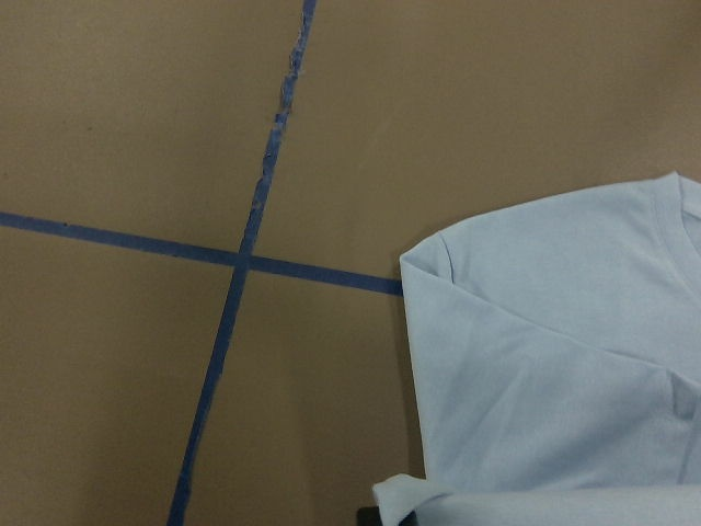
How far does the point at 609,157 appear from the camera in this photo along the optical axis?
34.7 centimetres

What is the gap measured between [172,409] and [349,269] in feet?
0.471

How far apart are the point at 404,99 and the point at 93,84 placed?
0.790 feet

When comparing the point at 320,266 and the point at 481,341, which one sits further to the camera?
the point at 320,266

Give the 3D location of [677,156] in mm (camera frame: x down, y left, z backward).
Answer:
(-74, -221, -343)

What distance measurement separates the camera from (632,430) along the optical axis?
296 millimetres

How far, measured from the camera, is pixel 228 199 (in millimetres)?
359

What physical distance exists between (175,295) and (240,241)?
56 millimetres

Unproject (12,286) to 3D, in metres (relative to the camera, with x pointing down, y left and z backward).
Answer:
(0.014, 0.235, -0.353)

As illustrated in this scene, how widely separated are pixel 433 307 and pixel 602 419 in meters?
0.118

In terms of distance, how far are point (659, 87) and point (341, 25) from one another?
236 millimetres

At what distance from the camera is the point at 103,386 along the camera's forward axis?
0.329m

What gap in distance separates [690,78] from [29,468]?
1.688ft

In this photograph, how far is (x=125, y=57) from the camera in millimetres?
400

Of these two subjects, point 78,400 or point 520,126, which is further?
point 520,126

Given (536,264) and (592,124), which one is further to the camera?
(592,124)

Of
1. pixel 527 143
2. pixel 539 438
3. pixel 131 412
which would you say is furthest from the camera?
pixel 527 143

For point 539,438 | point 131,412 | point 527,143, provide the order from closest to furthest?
point 539,438 < point 131,412 < point 527,143

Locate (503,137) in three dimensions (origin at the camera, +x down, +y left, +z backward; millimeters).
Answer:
(-90, -107, -357)

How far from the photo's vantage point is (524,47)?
375 mm

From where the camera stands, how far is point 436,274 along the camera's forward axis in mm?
324

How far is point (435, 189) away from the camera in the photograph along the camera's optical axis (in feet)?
1.148

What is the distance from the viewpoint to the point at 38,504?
12.24 inches
